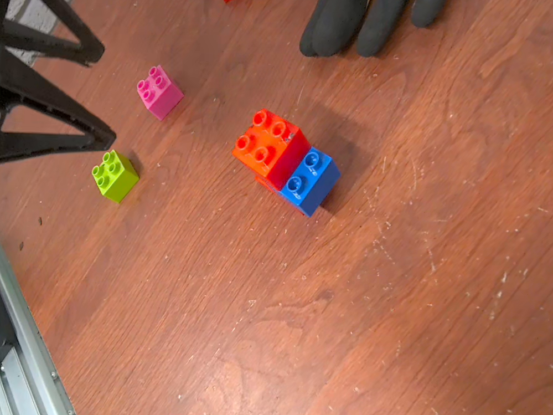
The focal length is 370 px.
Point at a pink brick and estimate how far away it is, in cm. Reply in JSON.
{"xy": [158, 93], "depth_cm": 33.1}
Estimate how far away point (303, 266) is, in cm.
24.2
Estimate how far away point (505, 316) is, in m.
0.182
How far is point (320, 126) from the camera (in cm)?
26.0
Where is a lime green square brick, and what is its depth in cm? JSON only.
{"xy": [113, 174], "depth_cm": 33.2}
